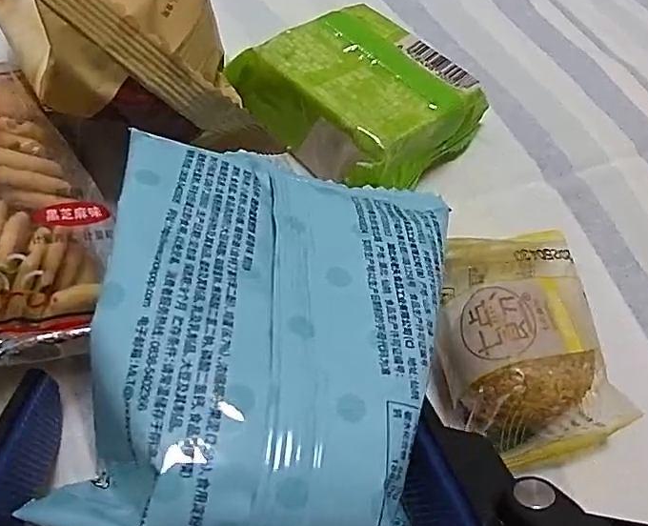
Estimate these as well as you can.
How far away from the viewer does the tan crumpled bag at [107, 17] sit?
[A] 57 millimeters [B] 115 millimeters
B
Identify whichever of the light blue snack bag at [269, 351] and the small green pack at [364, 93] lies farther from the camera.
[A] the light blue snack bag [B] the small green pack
B
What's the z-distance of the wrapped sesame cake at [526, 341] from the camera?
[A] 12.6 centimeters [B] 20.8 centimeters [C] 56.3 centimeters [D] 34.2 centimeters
A
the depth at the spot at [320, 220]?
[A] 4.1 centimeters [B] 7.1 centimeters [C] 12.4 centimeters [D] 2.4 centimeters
C
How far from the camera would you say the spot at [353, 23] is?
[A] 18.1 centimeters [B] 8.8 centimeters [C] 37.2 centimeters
A
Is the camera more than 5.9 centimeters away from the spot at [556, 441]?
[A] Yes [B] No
A
